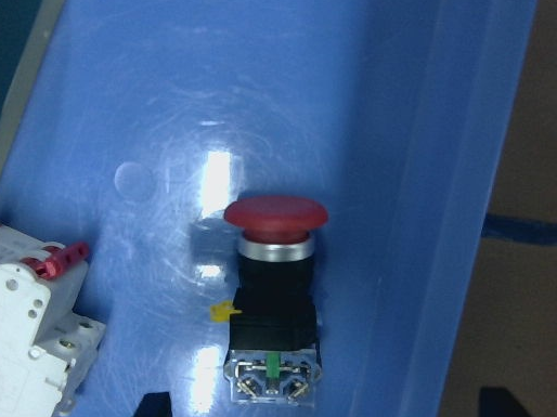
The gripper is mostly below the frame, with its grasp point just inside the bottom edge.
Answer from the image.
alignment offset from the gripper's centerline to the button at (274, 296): 1.5 cm to the left, 2.9 cm up
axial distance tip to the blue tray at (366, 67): 3.6 cm
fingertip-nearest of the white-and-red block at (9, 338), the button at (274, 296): the button
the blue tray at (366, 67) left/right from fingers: 1.9 cm to the right
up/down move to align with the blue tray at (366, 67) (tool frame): 11.1 cm up
